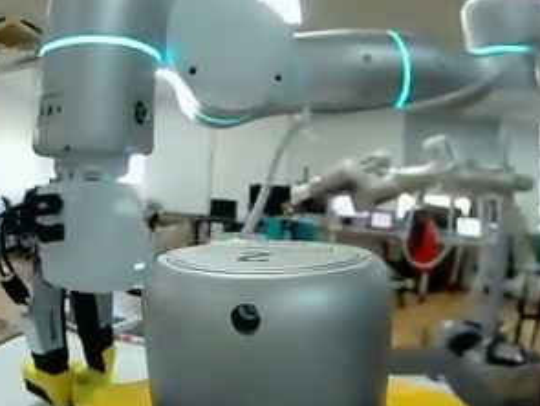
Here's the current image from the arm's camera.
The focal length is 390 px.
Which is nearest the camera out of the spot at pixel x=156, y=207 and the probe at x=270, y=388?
the probe at x=270, y=388
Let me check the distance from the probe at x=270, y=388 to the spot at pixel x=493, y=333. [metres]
2.22 m
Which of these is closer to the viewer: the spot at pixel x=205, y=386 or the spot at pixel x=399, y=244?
the spot at pixel x=205, y=386
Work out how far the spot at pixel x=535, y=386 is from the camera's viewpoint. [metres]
1.47 m
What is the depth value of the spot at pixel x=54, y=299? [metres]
0.26 m
